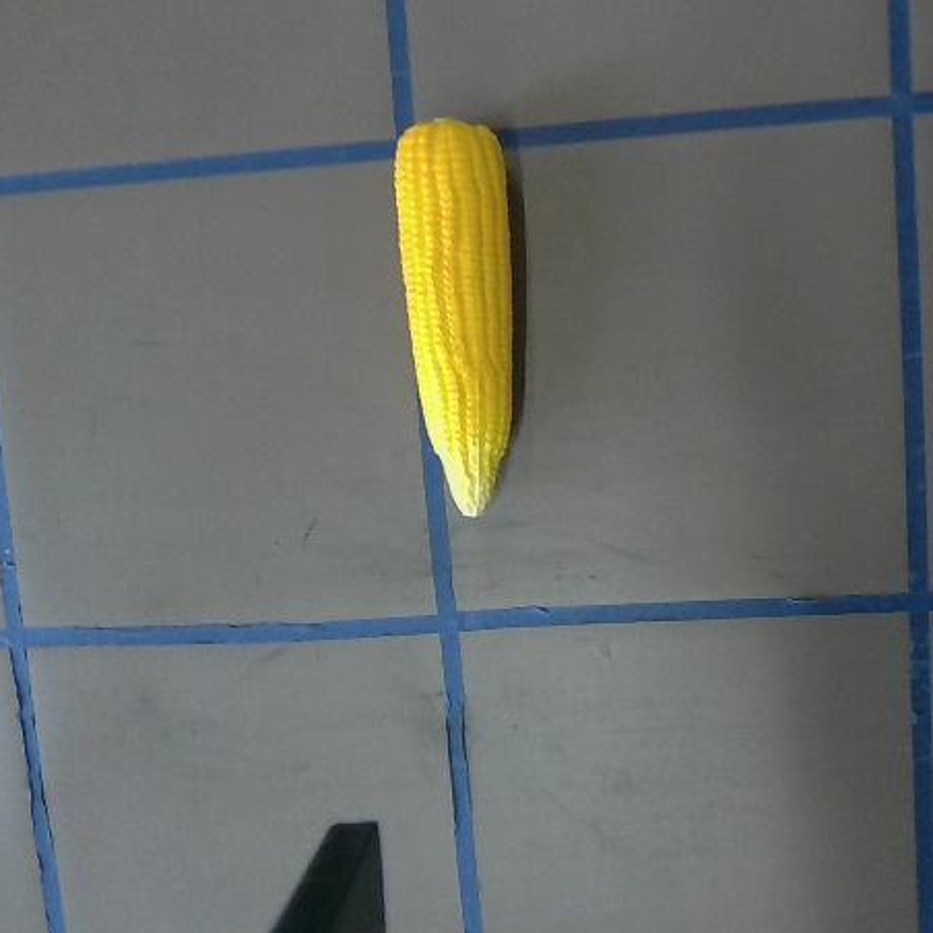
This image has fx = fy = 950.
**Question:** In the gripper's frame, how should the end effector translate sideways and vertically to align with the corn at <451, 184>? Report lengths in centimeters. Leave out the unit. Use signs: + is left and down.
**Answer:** 7.6, -16.9

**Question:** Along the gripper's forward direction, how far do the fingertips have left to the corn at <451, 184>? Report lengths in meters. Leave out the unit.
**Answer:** 0.288

